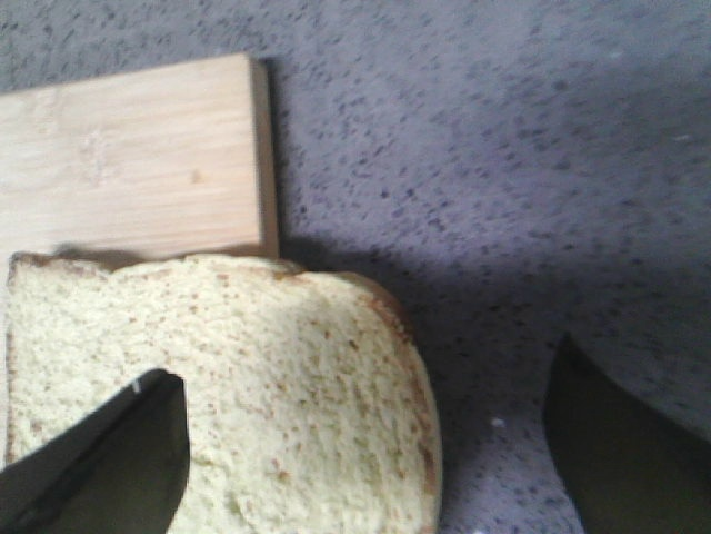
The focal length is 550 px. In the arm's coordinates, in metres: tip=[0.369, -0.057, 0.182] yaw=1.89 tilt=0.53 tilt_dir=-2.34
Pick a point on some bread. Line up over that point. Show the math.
Bread: at (314, 428)
Spot straight below the gripper: (399, 381)
Offset right in the picture ≈ -0.024 m
Offset up in the picture ≈ -0.013 m
Picture right, in the arm's axes = (cos(yaw), sin(yaw)) = (cos(1.89), sin(1.89)) = (-0.314, 0.949)
Picture up, in the arm's axes = (-sin(yaw), cos(yaw)) = (-0.949, -0.314)
Move = offset right × picture right + offset up × picture up = -0.024 × (-0.314, 0.949) + (-0.013) × (-0.949, -0.314) = (0.020, -0.019) m
New position = tip + move = (0.369, -0.057) + (0.020, -0.019) = (0.389, -0.076) m
Distance to move = √(0.020² + (-0.019)²) = 0.028 m
Lined up to begin with (within 0.02 m)? 0.028 ≥ 0.02, so no
